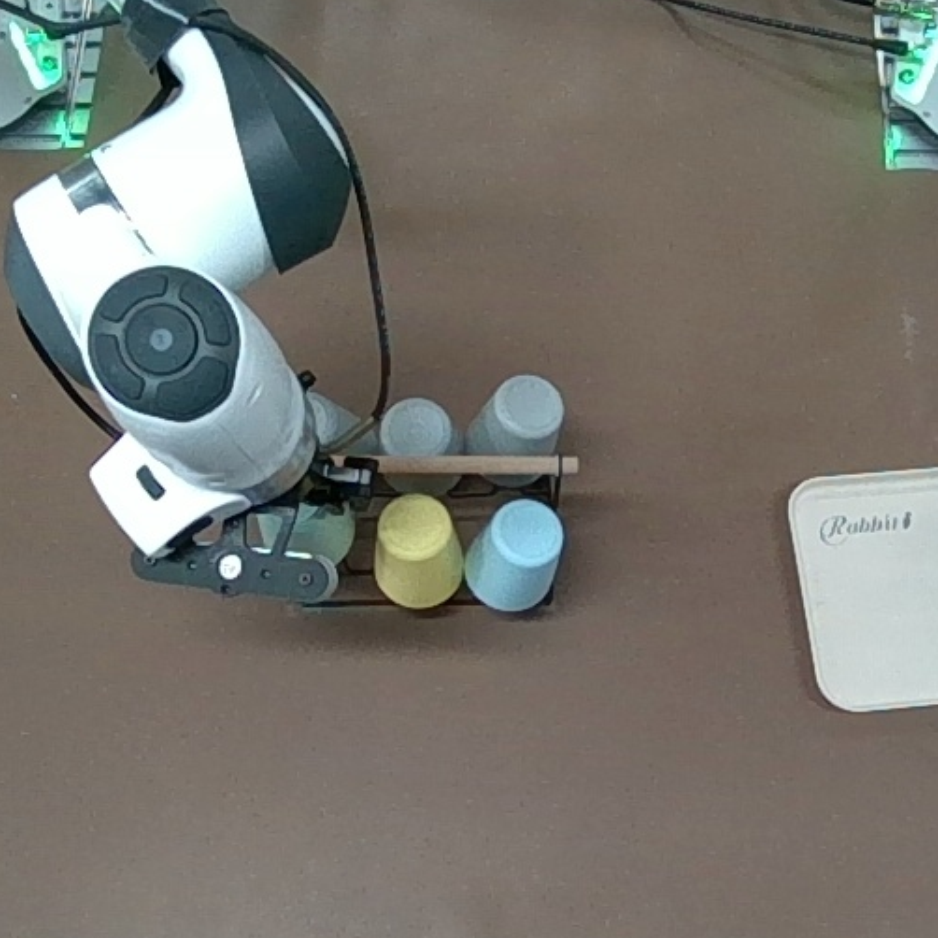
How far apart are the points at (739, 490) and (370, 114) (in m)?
0.547
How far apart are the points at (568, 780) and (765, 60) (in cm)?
79.9
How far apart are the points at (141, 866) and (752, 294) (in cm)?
78.6
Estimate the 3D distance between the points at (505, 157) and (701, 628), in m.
0.528
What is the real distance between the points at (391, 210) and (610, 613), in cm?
47.1
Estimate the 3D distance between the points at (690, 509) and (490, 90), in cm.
50.3
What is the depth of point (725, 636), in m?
1.100
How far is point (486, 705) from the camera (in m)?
1.076
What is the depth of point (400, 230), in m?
1.232
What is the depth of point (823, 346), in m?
1.191
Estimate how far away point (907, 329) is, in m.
1.192
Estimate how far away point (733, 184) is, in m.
1.252
